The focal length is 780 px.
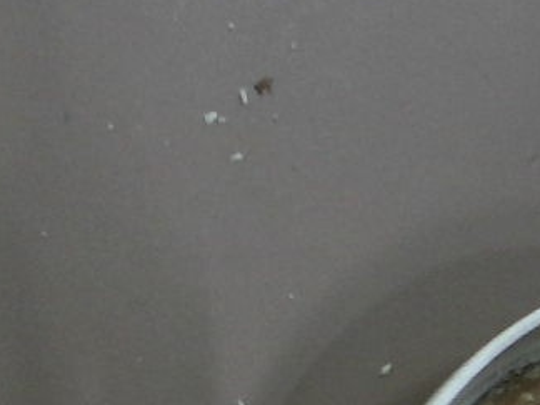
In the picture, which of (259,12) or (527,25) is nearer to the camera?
(259,12)

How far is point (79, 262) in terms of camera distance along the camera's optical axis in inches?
6.93

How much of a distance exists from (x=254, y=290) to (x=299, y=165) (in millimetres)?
34

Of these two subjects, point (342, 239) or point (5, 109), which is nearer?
point (5, 109)

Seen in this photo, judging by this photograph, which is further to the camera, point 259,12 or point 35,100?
point 259,12

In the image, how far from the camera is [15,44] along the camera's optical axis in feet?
0.59

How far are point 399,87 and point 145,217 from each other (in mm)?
79

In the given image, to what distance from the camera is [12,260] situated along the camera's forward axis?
6.73 inches

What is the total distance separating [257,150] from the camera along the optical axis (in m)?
0.20

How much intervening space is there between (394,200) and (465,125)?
0.03m

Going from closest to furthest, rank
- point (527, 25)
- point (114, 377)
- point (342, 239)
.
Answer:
point (114, 377)
point (342, 239)
point (527, 25)

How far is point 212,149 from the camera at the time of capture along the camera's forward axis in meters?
0.19

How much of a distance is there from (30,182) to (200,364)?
0.06 meters

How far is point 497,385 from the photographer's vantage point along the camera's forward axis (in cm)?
18.9

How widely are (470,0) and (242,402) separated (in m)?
0.13

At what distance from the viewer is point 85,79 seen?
0.18m

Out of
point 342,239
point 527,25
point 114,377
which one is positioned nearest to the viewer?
point 114,377

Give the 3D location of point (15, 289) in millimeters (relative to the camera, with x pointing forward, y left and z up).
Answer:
(170, 57, -19)

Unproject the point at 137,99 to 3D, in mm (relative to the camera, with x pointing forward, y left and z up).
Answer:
(188, 32, 25)

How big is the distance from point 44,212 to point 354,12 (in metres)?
0.10

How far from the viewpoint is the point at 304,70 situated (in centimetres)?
20.4

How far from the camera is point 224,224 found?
0.623 feet

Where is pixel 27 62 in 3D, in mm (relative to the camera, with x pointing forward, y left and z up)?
(180, 55, 32)
